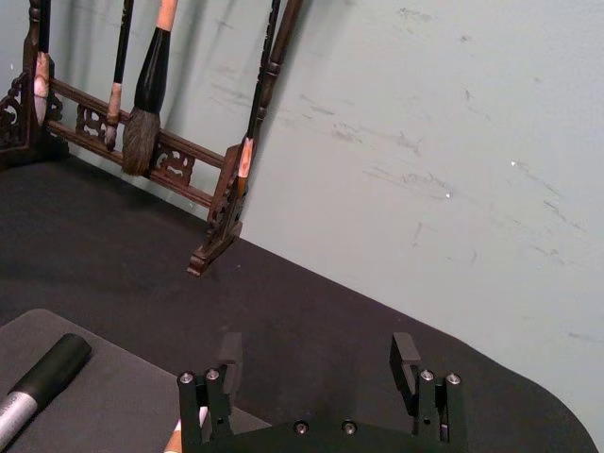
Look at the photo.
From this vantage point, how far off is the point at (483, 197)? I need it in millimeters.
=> 357
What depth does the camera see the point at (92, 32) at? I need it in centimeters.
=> 41.9
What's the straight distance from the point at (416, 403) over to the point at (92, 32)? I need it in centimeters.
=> 49.0
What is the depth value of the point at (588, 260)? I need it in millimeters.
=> 348
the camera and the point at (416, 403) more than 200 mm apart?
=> No.
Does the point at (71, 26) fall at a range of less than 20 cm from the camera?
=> No.
